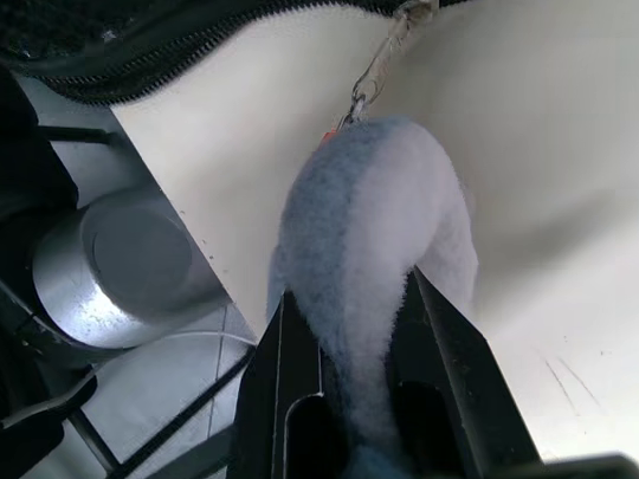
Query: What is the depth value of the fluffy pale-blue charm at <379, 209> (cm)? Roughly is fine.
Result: 7 centimetres
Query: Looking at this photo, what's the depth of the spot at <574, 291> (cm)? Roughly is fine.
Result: 14 centimetres
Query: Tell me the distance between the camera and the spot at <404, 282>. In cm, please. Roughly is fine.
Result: 7 centimetres
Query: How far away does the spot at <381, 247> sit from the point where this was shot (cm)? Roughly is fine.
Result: 7 centimetres
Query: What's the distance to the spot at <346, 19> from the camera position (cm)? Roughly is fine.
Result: 13 centimetres
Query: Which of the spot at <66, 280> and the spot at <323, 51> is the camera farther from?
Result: The spot at <66, 280>
